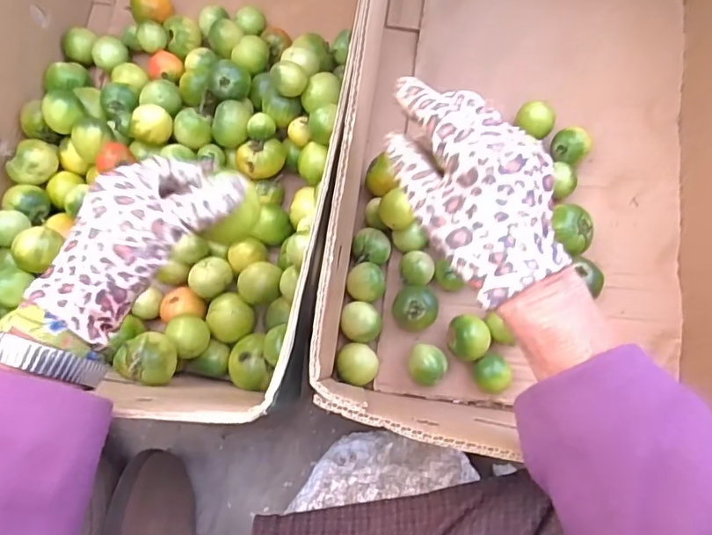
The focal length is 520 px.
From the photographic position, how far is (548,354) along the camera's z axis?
0.27 m

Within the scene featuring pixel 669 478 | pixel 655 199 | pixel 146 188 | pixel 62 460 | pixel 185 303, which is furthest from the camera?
pixel 655 199

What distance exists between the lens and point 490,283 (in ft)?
0.93

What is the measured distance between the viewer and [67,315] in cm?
27.6

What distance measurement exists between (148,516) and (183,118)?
36.0cm

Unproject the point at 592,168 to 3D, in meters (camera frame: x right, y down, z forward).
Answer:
(0.254, -0.106, 0.557)

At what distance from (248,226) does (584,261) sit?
0.32m

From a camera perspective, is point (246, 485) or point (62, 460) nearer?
point (62, 460)

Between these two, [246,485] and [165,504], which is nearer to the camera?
[165,504]

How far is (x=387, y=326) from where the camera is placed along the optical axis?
517 millimetres

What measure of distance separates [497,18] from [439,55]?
0.08m

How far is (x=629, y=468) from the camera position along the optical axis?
247mm

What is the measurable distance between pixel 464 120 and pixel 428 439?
0.597 feet

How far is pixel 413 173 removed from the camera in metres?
0.31

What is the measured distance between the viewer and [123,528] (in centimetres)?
41.8

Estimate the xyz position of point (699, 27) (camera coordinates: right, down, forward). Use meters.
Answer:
(0.364, -0.254, 0.550)

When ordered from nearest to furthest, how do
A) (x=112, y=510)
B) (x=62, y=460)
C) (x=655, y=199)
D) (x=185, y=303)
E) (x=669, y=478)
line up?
(x=669, y=478), (x=62, y=460), (x=112, y=510), (x=185, y=303), (x=655, y=199)

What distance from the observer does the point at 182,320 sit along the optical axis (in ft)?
1.53

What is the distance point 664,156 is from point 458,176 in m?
0.40

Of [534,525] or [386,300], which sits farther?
[386,300]

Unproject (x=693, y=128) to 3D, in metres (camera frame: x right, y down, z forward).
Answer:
(0.355, -0.147, 0.546)

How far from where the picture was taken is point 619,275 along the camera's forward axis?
1.739ft

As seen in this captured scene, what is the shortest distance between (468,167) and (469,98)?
0.06 meters
